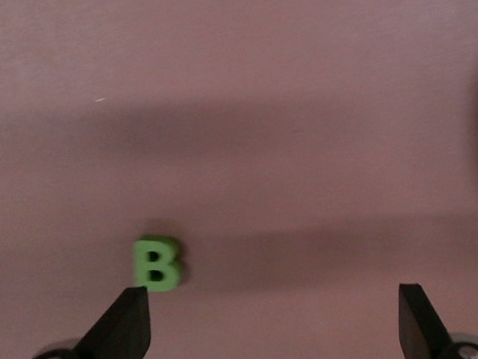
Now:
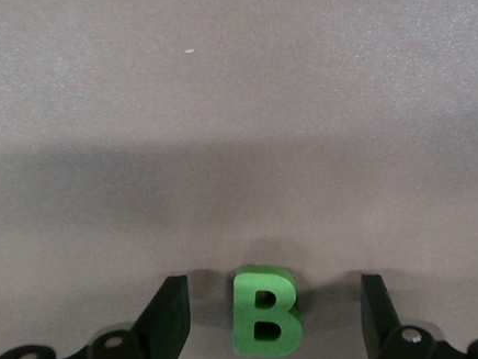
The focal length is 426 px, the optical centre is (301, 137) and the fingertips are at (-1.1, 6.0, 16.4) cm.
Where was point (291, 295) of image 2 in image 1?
[170, 254]
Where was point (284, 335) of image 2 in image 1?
[167, 278]
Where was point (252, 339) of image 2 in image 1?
[146, 280]
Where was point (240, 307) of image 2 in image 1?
[137, 261]
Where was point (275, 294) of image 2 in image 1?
[159, 253]
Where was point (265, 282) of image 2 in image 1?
[153, 246]
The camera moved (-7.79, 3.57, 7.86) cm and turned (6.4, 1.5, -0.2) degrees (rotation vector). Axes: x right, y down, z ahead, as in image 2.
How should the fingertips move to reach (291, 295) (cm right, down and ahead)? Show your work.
Match in image 1: (170, 254)
Lens distortion: small
With the camera's turn undone = (170, 254) rotated by (-6.4, -1.5, 0.2) degrees = (152, 308)
Parallax in x = 152 − 291 = -139 px
Pixels from centre = 152 − 301 = -149 px
Depth = (focal length × move right − pixels from centre × move ahead) ÷ parallax = (426 × (-7.79) − (-149) × 7.86) ÷ (-139) = (-3318.54 − (-1171.14)) ÷ (-139) = -2147.4 ÷ (-139) = 15.4 cm
Right of the camera = (x − centre x) × depth ÷ focal length = (291 − 301) × 15.4 ÷ 426 = -0.4 cm
Down from the camera = (y − centre y) × depth ÷ focal length = (295 − 137) × 15.4 ÷ 426 = 5.7 cm
Offset = (right, down, depth) − fingertips = (-0.4, 5.7, 15.4) − (-1.1, 6.0, 16.4) = (0.7, -0.3, -1.0) cm
Between the fingers? yes
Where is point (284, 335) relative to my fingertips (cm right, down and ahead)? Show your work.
Match in image 1: (167, 278)
Lens distortion: small
With the camera's turn undone = (167, 278) rotated by (-6.4, -1.5, 0.2) degrees = (148, 334)
Parallax in x = 148 − 284 = -136 px
Pixels from centre = 148 − 301 = -153 px
Depth = (focal length × move right − pixels from centre × move ahead) ÷ parallax = (426 × (-7.79) − (-153) × 7.86) ÷ (-136) = (-3318.54 − (-1202.58)) ÷ (-136) = -2115.96 ÷ (-136) = 15.6 cm
Right of the camera = (x − centre x) × depth ÷ focal length = (284 − 301) × 15.6 ÷ 426 = -0.6 cm
Down from the camera = (y − centre y) × depth ÷ focal length = (335 − 137) × 15.6 ÷ 426 = 7.3 cm
Offset = (right, down, depth) − fingertips = (-0.6, 7.3, 15.6) − (-1.1, 6.0, 16.4) = (0.5, 1.3, -0.8) cm
Between the fingers? maybe
